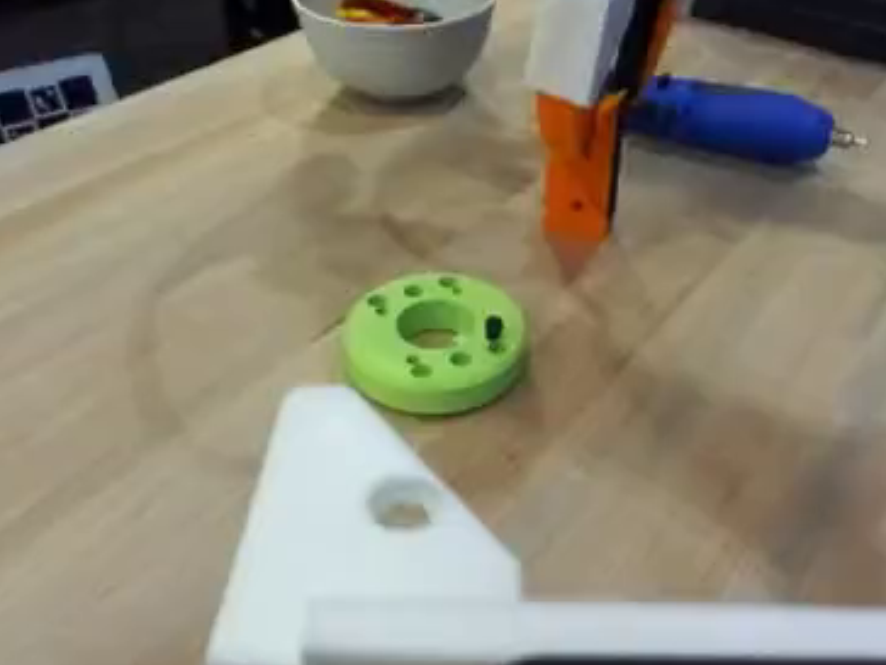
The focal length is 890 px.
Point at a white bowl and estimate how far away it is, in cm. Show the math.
Pixel: (400, 62)
Edges: (303, 30), (488, 30)
Size in the image = 488 − 303 = 185 px
Actual size ≈ 13.1 cm
Depth = focal length × actual size ÷ size in the image = 890 × 13.1 ÷ 185 = 63.0 cm
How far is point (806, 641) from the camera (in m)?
0.102
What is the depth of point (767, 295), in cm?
48.9
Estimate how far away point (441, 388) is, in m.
0.394
